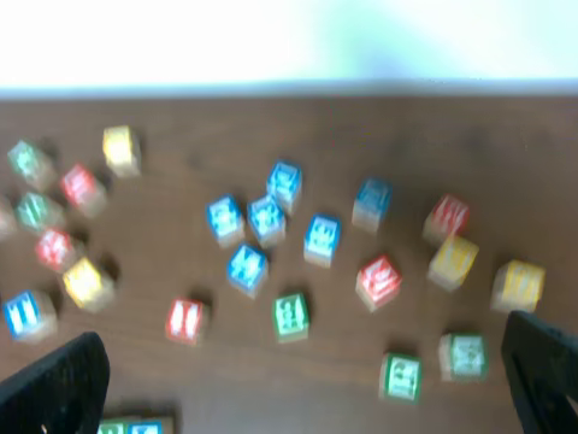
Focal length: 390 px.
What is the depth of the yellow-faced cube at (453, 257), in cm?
40.5
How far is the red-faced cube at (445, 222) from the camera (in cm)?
41.4
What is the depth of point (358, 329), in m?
0.385
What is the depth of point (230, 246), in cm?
42.5
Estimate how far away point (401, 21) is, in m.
0.410
